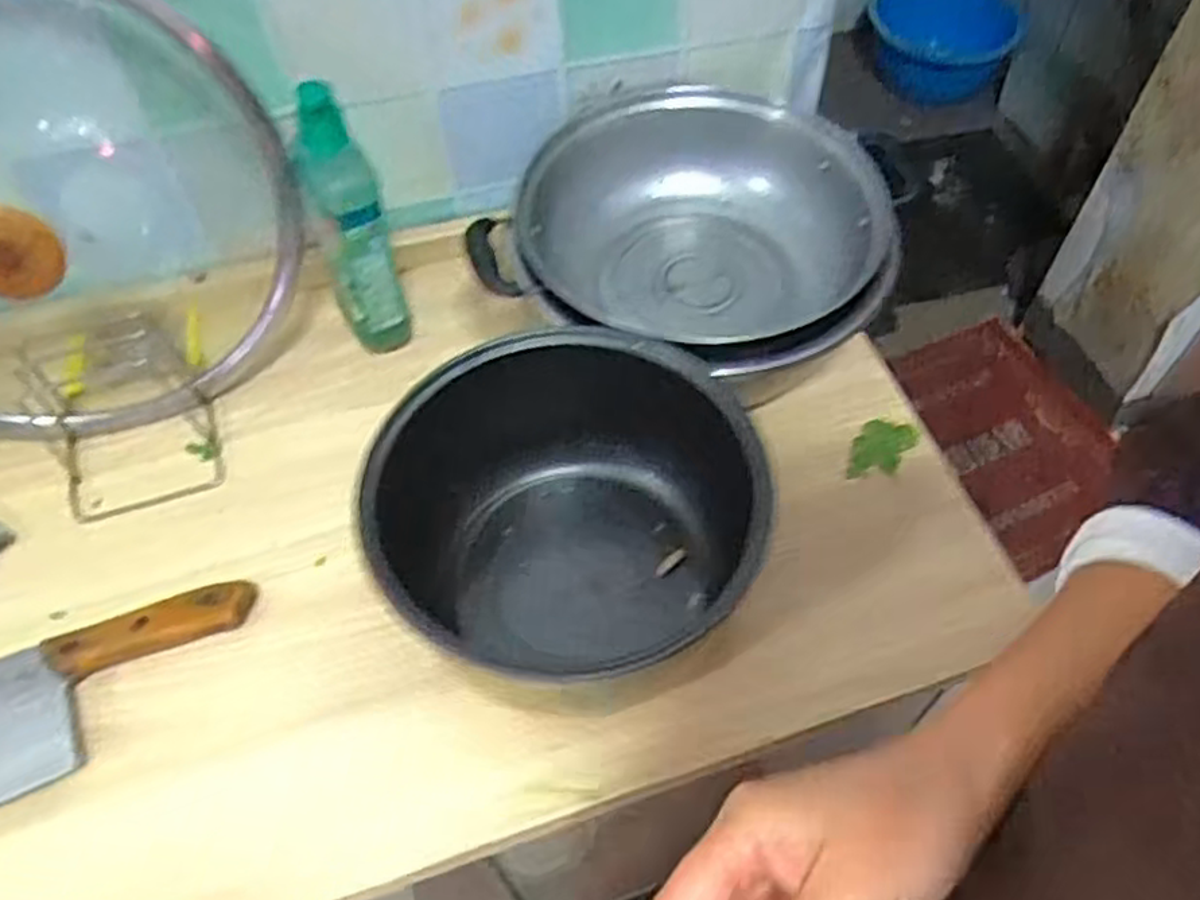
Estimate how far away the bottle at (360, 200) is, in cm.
62.3
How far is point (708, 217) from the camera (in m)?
0.624
